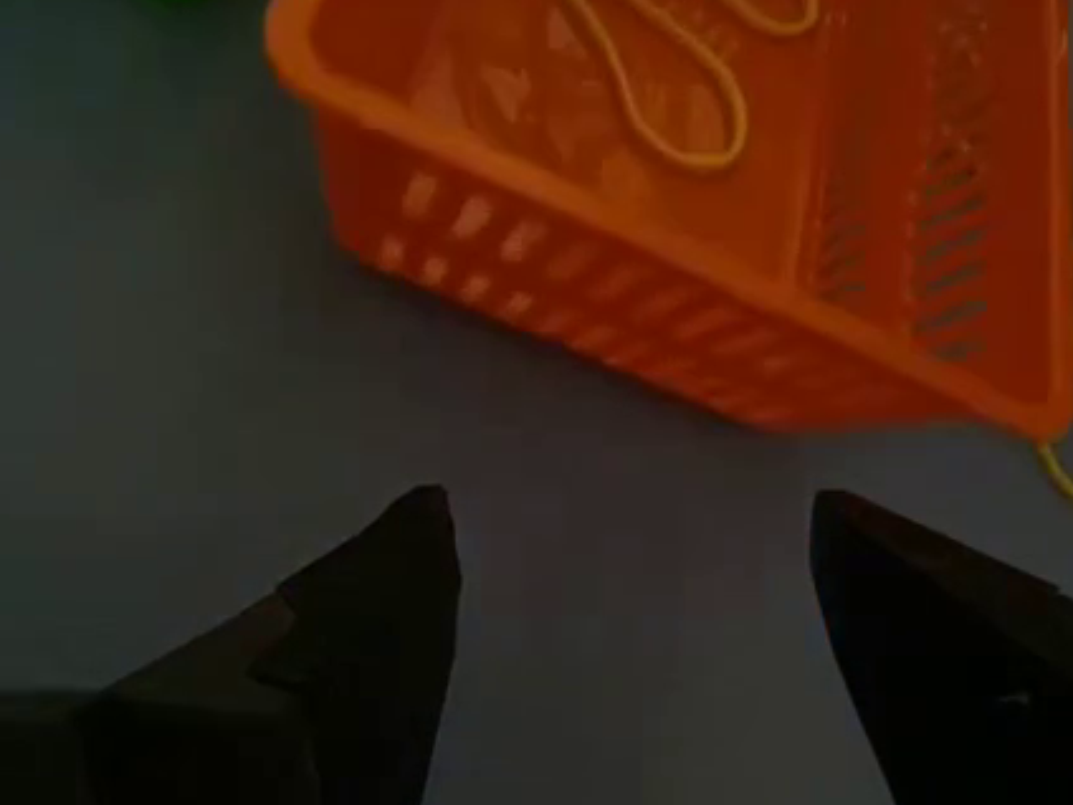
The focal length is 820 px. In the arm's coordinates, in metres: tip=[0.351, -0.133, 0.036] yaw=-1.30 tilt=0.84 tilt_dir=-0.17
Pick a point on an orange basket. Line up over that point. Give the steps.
Orange basket: pixel (897, 170)
Spot straight below the gripper: (540, 573)
Offset right in the image ≈ 0.060 m
Offset up in the image ≈ 0.078 m
Image right, in the arm's axes = (cos(yaw), sin(yaw)) = (cos(-1.30), sin(-1.30)) = (0.267, -0.964)
Image up, in the arm's axes = (-sin(yaw), cos(yaw)) = (0.964, 0.267)
Move = offset right × image right + offset up × image up = 0.060 × (0.267, -0.964) + 0.078 × (0.964, 0.267) = (0.091, -0.037) m
New position = tip + move = (0.351, -0.133) + (0.091, -0.037) = (0.442, -0.170) m
Distance to move = √(0.091² + (-0.037)²) = 0.098 m
Lined up before moving (within 0.02 m)? 0.098 ≥ 0.02, so no
